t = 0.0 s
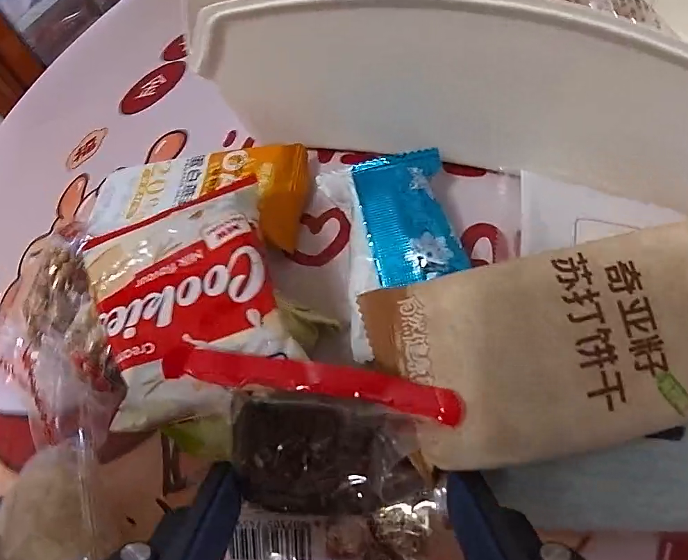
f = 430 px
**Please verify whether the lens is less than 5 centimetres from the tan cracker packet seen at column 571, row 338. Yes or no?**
no

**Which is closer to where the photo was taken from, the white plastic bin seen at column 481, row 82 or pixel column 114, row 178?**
the white plastic bin seen at column 481, row 82

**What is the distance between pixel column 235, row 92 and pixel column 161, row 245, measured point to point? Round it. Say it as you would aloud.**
eight centimetres

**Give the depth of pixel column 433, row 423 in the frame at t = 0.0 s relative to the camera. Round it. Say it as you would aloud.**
ten centimetres

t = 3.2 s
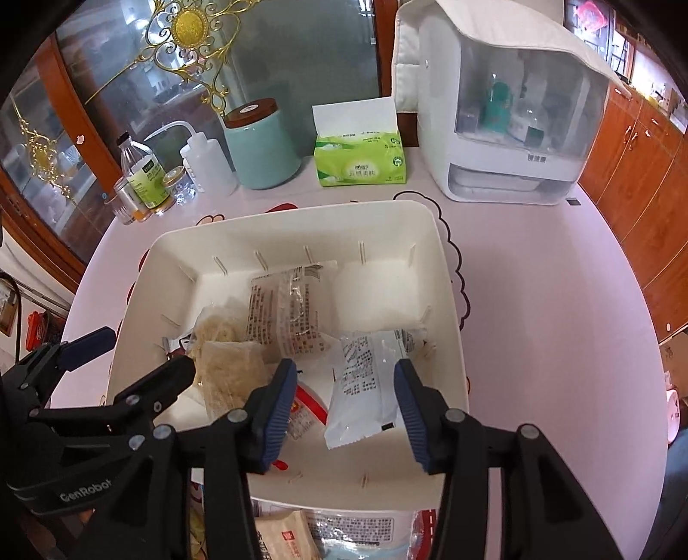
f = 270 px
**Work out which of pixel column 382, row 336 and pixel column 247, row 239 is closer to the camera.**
pixel column 382, row 336

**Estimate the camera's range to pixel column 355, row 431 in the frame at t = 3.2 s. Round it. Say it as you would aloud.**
seventeen centimetres

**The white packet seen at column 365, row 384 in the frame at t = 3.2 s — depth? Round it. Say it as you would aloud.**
eighteen centimetres

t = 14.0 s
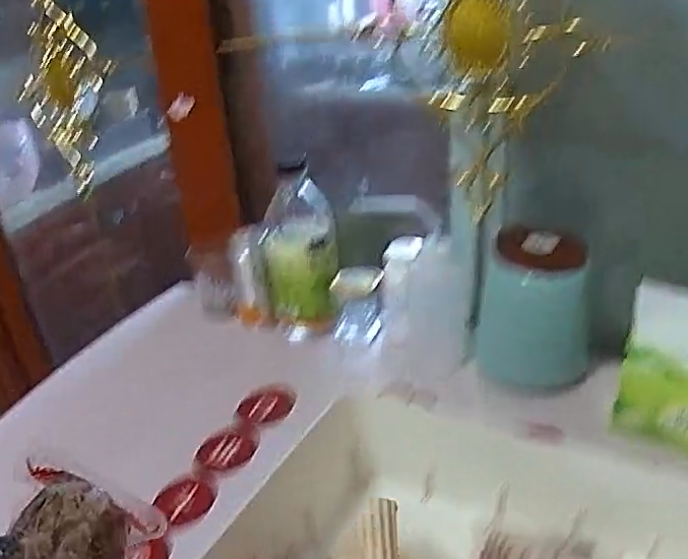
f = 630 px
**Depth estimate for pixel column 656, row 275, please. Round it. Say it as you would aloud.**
fifty-eight centimetres

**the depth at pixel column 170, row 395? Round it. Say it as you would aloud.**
sixty-two centimetres

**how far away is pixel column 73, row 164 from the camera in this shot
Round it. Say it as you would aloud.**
ninety-three centimetres

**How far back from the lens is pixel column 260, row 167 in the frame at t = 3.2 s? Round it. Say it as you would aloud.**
thirty-six centimetres

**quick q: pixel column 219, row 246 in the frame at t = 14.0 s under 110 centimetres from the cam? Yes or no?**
yes

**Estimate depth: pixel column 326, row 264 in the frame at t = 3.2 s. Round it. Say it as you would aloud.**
thirty centimetres

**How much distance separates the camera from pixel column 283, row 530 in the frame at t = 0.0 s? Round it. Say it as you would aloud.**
eleven centimetres

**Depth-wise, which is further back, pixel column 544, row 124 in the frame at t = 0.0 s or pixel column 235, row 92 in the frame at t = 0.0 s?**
pixel column 235, row 92 in the frame at t = 0.0 s

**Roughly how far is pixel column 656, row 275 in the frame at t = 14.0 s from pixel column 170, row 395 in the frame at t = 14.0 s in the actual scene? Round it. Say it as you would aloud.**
fifty-two centimetres

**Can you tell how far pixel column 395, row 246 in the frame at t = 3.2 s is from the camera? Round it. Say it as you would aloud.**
twenty-seven centimetres

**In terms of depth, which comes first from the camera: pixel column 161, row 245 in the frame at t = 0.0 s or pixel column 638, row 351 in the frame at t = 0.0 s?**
pixel column 638, row 351 in the frame at t = 0.0 s

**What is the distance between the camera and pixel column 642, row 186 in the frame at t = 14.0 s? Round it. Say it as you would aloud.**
fifty-six centimetres

